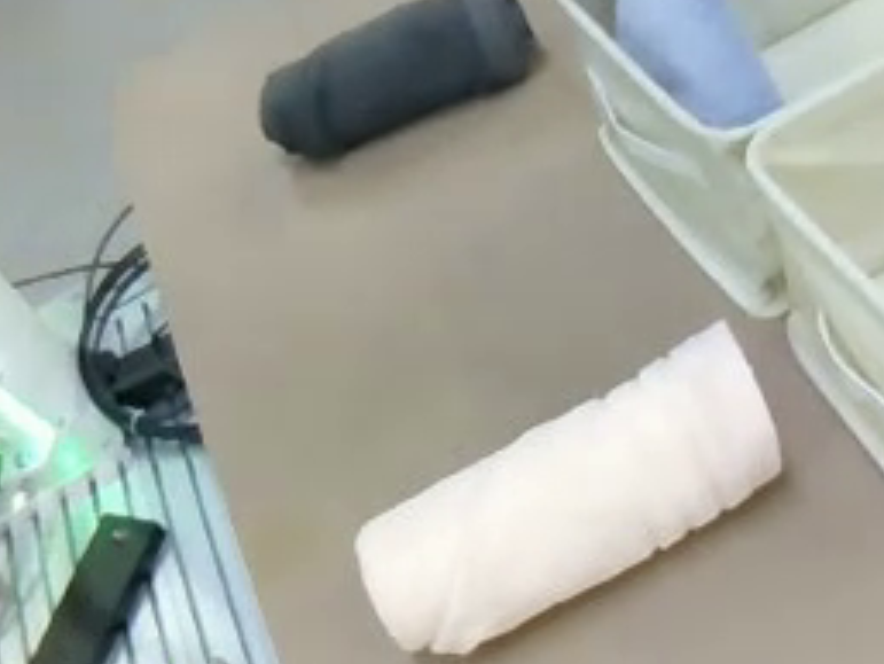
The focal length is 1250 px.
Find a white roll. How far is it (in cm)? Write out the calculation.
Position in the image: (596, 490)
Opposite edges: (378, 614), (760, 396)
Size in the image = sqrt((760 - 378)**2 + (614 - 396)**2) = 440 px
Physical size ~ 21.1 cm
Distance from the camera = focal length * physical size / size in the image = 1250 * 21.1 / 440 = 59.9 cm
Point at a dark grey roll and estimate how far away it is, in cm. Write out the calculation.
Position in the image: (459, 43)
Opposite edges: (261, 125), (523, 19)
Size in the image = sqrt((523 - 261)**2 + (125 - 19)**2) = 283 px
Physical size ~ 20.5 cm
Distance from the camera = focal length * physical size / size in the image = 1250 * 20.5 / 283 = 90.5 cm
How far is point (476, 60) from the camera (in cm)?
87.9
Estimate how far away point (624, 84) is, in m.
0.691
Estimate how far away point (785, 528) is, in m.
0.624
